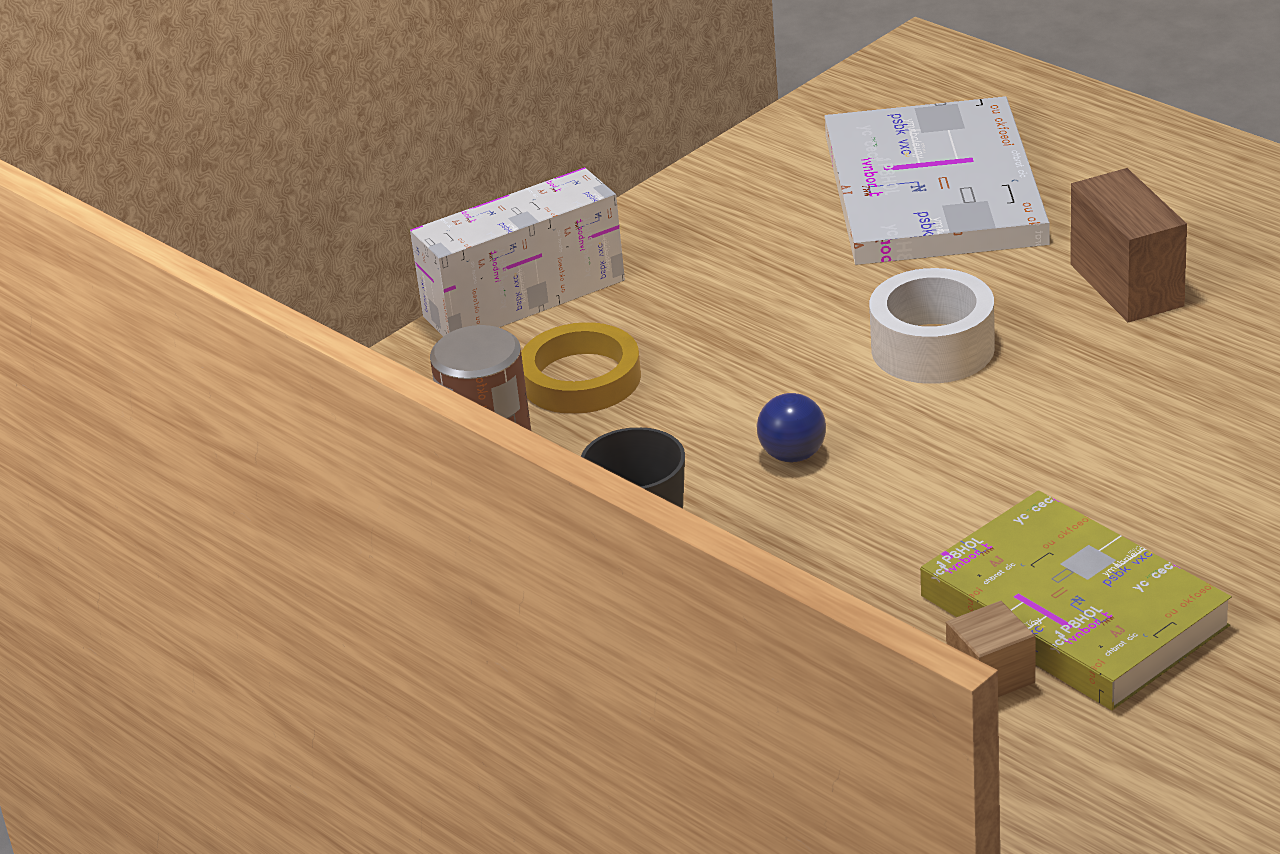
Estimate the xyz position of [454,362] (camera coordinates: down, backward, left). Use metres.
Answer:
(-0.052, -2.328, 0.149)

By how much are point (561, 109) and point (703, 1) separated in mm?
219

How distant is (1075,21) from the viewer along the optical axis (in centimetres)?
425.0

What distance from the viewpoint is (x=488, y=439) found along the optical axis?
63.31 inches

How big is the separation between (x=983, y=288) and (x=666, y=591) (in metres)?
0.97

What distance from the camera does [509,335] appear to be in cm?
235.3

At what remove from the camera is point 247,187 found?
2672 mm

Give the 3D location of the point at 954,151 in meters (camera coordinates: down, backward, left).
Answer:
(-0.257, -2.698, -0.294)

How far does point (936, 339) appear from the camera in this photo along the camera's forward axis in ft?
7.92

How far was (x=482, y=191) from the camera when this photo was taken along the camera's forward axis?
2.91m

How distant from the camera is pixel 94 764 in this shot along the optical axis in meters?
2.25

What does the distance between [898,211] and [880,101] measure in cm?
24.9

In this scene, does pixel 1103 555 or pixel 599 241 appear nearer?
pixel 1103 555

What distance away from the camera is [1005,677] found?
2101 mm

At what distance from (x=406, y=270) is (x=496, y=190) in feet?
0.43

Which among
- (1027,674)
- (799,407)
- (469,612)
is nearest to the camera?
(469,612)

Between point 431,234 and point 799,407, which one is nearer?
point 799,407
